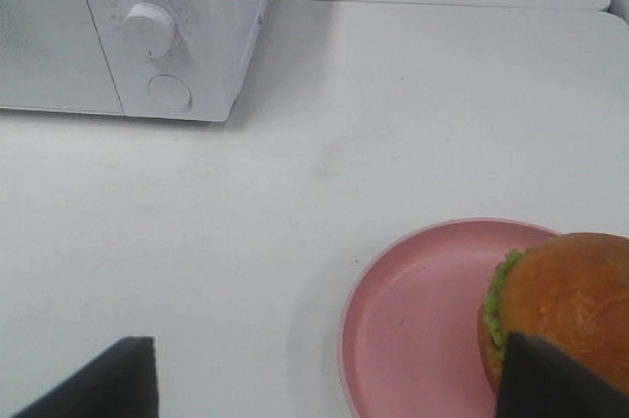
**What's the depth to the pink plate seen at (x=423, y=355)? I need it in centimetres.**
38.4 cm.

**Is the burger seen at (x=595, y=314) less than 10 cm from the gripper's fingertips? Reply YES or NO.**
NO.

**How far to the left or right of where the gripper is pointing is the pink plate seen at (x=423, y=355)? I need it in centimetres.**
Right 6.7 cm.

